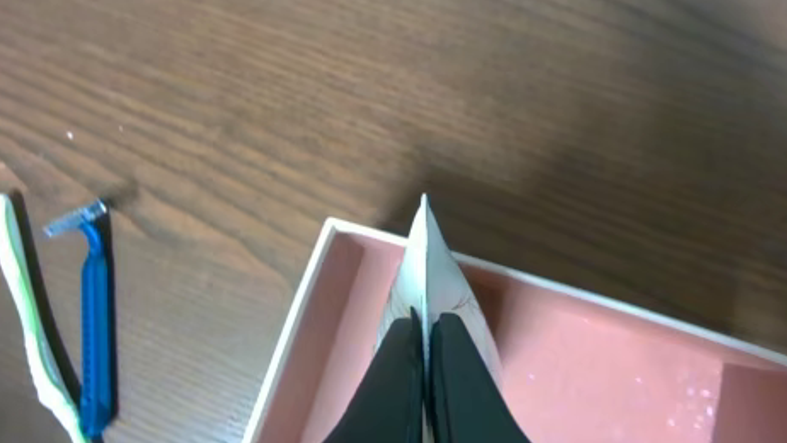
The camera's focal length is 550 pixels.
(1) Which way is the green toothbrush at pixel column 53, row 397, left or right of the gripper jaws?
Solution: left
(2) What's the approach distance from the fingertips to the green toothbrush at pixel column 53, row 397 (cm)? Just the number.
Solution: 12.1
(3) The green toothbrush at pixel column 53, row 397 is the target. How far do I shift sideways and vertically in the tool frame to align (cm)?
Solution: left: 18.3, down: 14.7
